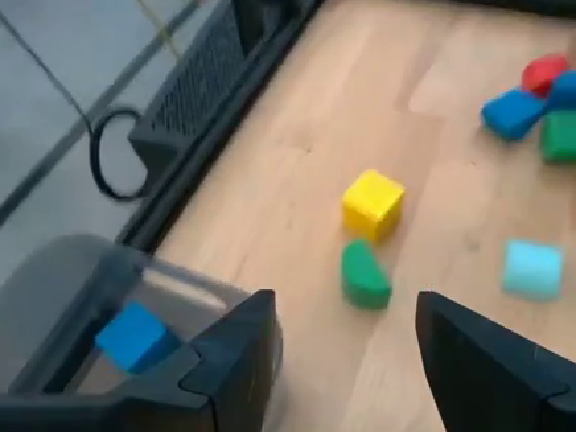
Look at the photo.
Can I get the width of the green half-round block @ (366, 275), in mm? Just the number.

26

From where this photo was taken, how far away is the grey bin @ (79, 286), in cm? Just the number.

24.2

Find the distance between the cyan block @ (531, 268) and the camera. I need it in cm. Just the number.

25.3

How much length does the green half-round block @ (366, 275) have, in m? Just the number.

0.040

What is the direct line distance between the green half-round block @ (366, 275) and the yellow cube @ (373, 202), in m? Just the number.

0.051

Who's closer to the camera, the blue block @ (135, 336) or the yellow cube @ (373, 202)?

blue block

